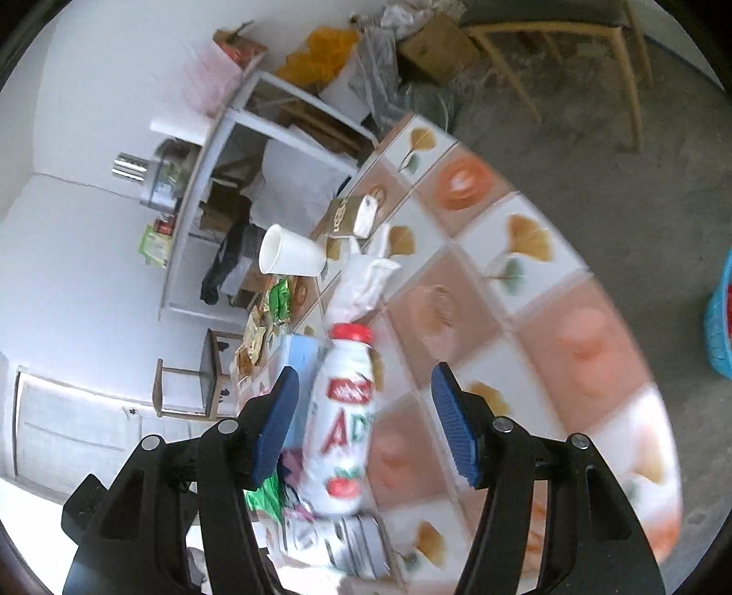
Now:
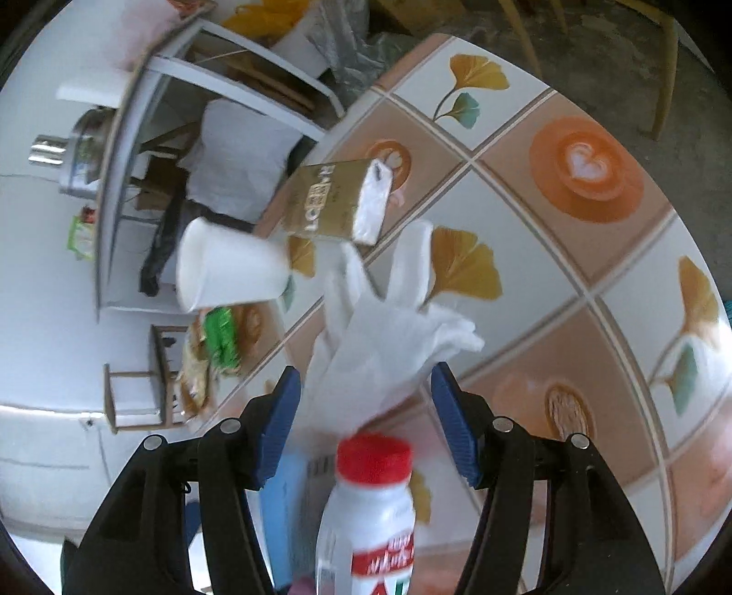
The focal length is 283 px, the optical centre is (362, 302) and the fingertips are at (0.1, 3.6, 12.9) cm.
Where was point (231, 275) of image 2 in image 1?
[292, 255]
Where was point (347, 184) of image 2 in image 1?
[353, 207]
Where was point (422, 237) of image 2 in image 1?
[384, 231]
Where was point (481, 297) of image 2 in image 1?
[406, 254]
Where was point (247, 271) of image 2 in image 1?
[303, 256]
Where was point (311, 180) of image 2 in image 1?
[337, 206]
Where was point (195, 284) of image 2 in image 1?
[268, 262]
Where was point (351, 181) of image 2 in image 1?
[355, 205]
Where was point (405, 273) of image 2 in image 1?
[375, 248]
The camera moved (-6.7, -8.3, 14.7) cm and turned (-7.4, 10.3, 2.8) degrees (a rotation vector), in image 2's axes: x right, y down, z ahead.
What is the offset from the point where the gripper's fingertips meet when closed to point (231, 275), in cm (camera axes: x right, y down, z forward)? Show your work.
In image 1: (292, 255)
Lens distortion: small
With the camera's turn undone = (292, 255) rotated by (7.4, -10.3, -2.8) degrees = (228, 217)
Parallax in y = 217 − 275 = -58 px
Pixels from centre = 217 − 302 = -85 px
Depth = (focal length × move down − pixels from centre × move ahead) ÷ parallax = (283 × (-8.3) − (-85) × 14.7) ÷ (-58) = (-2348.9 − (-1249.5)) ÷ (-58) = -1099.4 ÷ (-58) = 19.0 cm
Right of the camera ≈ -9.6 cm
Down from the camera ≈ -2.0 cm
Offset = (right, down, depth) − fingertips = (-9.6, -2.0, 19.0) − (0.1, 3.6, 12.9) = (-9.7, -5.6, 6.1) cm
Between the fingers? no
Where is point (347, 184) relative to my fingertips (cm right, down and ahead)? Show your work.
In image 1: (353, 207)
Lens distortion: small
With the camera's turn undone = (353, 207) rotated by (7.4, -10.3, -2.8) degrees = (293, 163)
Parallax in x = 293 − 347 = -54 px
Pixels from centre = 293 − 362 = -69 px
Depth = (focal length × move right − pixels from centre × move ahead) ÷ parallax = (283 × (-6.7) − (-69) × 14.7) ÷ (-54) = (-1896.1 − (-1014.3)) ÷ (-54) = -881.8 ÷ (-54) = 16.3 cm
Right of the camera ≈ -0.9 cm
Down from the camera ≈ -7.3 cm
Offset = (right, down, depth) − fingertips = (-0.9, -7.3, 16.3) − (0.1, 3.6, 12.9) = (-1.0, -10.9, 3.4) cm
Between the fingers? no
